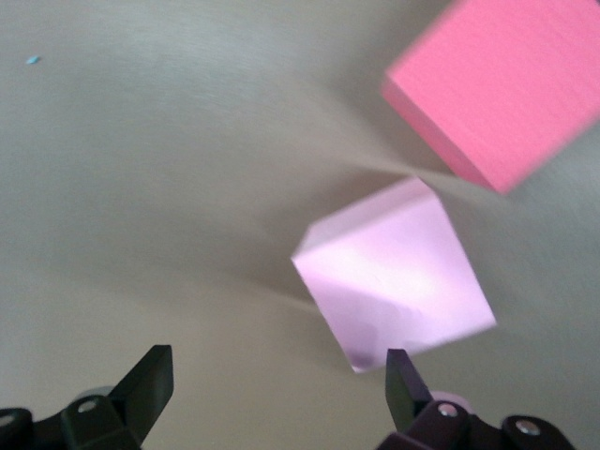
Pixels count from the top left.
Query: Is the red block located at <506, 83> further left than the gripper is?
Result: no
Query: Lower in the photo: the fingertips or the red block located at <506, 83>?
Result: the fingertips
